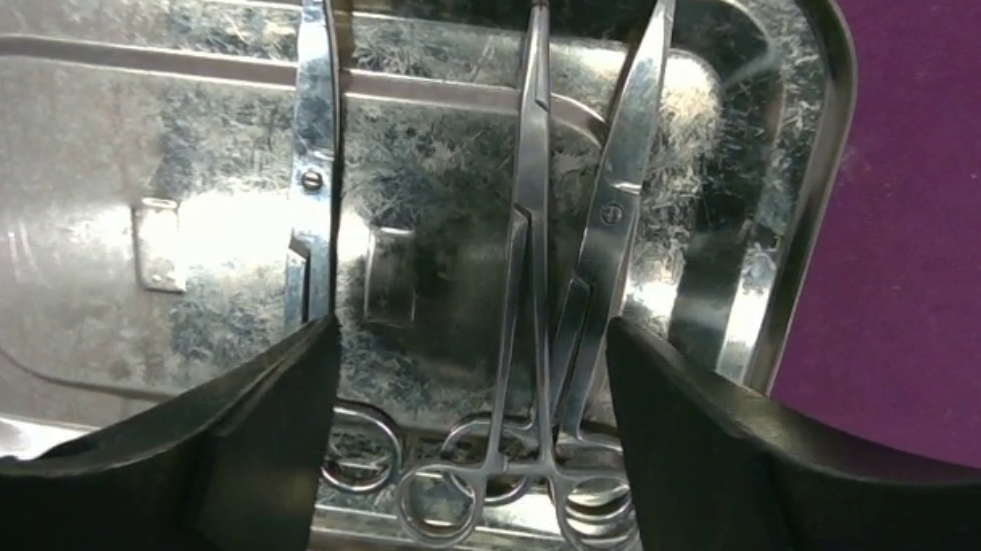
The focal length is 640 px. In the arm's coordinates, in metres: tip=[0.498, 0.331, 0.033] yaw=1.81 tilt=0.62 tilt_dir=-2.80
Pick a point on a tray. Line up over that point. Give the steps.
Tray: at (128, 70)
Going straight down, the gripper lands at: (475, 318)
Error right in the image ≈ -0.080 m
Error up in the image ≈ 0.060 m
Image right, in the arm's axes = (cos(yaw), sin(yaw)) = (cos(1.81), sin(1.81)) = (-0.237, 0.972)
Image up, in the arm's axes = (-sin(yaw), cos(yaw)) = (-0.972, -0.237)
Move = error right × image right + error up × image up = -0.080 × (-0.237, 0.972) + 0.060 × (-0.972, -0.237) = (-0.039, -0.092) m
Target = tip + move = (0.498, 0.331) + (-0.039, -0.092) = (0.459, 0.239) m
Length of the move = √((-0.039)² + (-0.092)²) = 0.100 m
Already lined up (within 0.02 m)? 0.100 ≥ 0.02, so no
